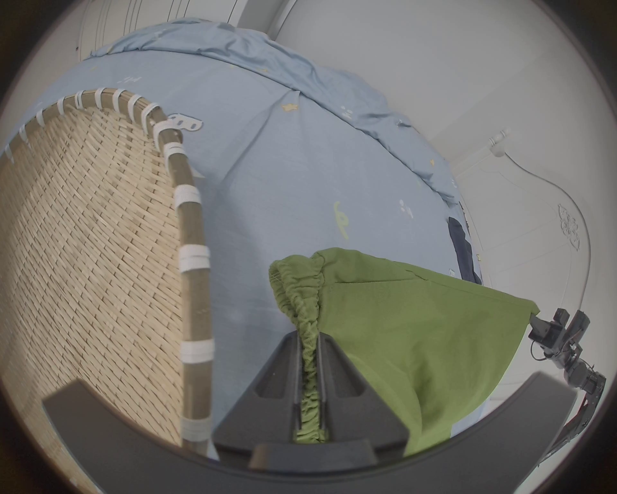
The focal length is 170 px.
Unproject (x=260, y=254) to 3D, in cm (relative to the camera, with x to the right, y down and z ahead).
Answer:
(-4.1, 0.6, 14.0)

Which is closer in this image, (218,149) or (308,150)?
(218,149)

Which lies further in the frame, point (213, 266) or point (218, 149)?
point (218, 149)

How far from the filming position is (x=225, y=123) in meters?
0.171

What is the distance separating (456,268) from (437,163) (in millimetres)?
398

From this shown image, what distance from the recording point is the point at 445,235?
16.46 inches

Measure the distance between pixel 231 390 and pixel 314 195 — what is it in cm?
20.6

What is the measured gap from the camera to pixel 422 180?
1.620ft

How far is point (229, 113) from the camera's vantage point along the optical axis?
0.180m

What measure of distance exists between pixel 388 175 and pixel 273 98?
28.4 centimetres

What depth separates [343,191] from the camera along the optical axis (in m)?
0.227

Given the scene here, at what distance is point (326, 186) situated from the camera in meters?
0.213

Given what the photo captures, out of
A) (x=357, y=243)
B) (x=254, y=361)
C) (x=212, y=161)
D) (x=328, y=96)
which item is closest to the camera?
(x=254, y=361)

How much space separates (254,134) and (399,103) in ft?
4.899

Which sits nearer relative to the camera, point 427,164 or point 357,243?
point 357,243

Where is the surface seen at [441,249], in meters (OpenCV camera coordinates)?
(0.335, 0.004, 0.354)

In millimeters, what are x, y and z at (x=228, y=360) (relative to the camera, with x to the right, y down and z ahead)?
(-58, 81, 98)

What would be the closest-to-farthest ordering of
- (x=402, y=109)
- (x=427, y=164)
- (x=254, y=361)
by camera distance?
(x=254, y=361) < (x=427, y=164) < (x=402, y=109)

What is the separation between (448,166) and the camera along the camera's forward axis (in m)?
0.634

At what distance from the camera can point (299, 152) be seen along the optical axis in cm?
21.3

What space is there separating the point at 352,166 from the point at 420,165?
0.375 m

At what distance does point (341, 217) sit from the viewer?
0.204 metres

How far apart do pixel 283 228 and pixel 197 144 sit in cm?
13.5
